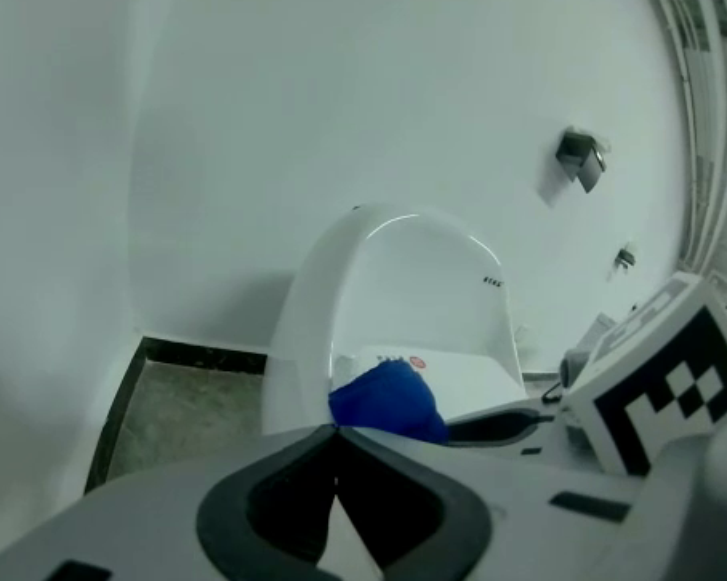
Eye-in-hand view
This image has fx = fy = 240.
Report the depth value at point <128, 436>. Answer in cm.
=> 34 cm
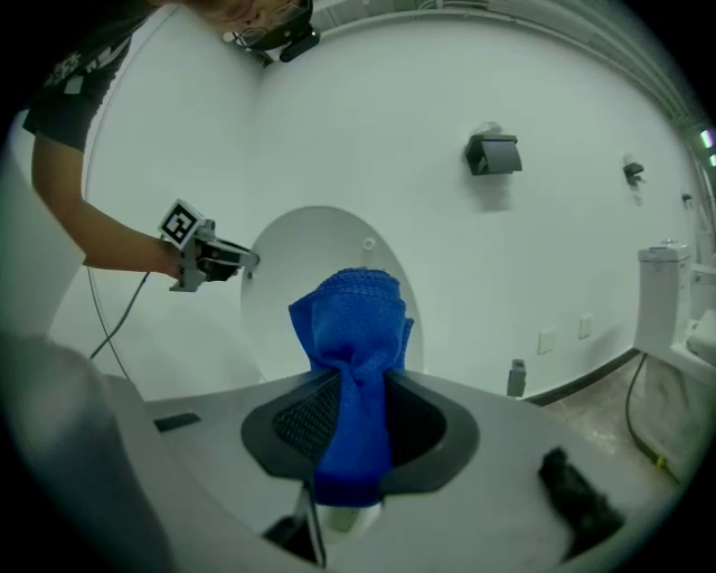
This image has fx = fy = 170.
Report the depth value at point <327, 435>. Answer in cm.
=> 8 cm
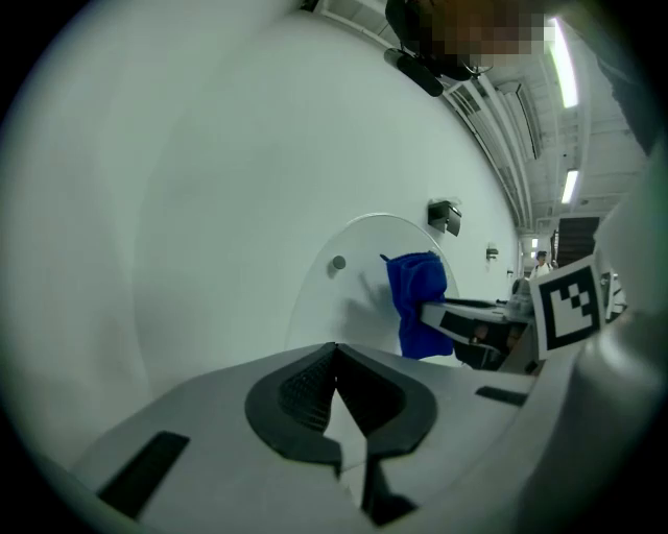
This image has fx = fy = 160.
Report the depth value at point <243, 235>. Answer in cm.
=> 37 cm
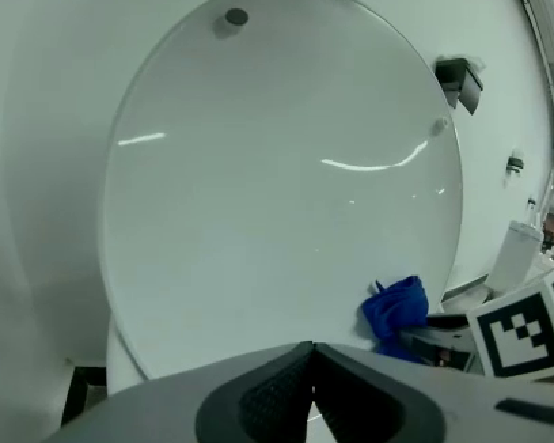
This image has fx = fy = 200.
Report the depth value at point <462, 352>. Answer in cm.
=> 11 cm
